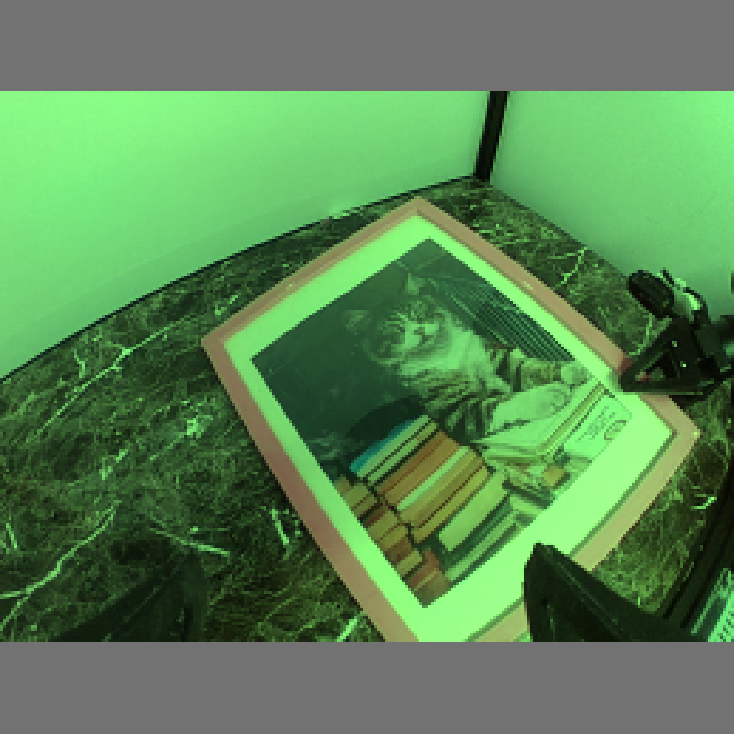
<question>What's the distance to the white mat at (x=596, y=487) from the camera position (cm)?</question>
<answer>Approx. 28.4 centimeters</answer>
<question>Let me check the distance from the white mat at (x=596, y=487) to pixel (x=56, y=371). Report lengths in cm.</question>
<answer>Approx. 64.1 centimeters</answer>
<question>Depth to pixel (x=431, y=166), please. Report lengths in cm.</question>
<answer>Approx. 71.7 centimeters</answer>
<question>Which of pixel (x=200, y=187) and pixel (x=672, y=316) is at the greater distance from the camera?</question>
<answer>Pixel (x=200, y=187)</answer>
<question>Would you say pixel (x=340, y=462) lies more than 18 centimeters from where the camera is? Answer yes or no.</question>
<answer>Yes</answer>
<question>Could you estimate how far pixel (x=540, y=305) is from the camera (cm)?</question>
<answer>Approx. 37.7 centimeters</answer>
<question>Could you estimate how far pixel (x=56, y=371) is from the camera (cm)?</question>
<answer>Approx. 42.9 centimeters</answer>
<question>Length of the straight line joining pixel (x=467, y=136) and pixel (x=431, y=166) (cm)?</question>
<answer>Approx. 11.7 centimeters</answer>
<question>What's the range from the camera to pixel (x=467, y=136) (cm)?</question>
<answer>Approx. 71.4 centimeters</answer>
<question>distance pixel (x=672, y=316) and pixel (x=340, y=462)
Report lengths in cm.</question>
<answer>Approx. 36.4 centimeters</answer>
